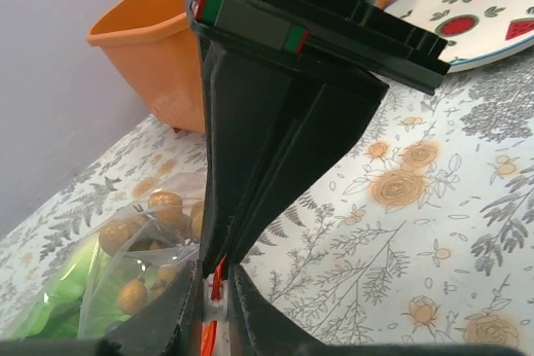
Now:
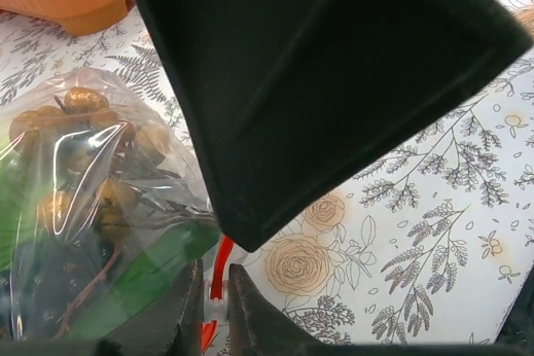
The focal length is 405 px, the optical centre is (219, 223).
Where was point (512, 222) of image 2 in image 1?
out of view
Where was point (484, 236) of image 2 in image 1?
out of view
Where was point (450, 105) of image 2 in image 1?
moved
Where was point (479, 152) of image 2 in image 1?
out of view
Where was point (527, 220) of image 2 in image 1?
out of view
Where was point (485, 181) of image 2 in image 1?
out of view
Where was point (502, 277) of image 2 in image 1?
out of view
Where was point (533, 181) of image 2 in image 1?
out of view
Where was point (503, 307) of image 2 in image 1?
out of view
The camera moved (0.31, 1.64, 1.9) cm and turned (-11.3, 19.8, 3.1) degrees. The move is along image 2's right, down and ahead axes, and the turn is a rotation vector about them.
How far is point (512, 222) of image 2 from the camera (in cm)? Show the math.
In image 1: out of view, so can't triangulate
Depth: about 23.1 cm
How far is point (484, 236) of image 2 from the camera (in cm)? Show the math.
In image 1: out of view, so can't triangulate
Depth: about 23.0 cm
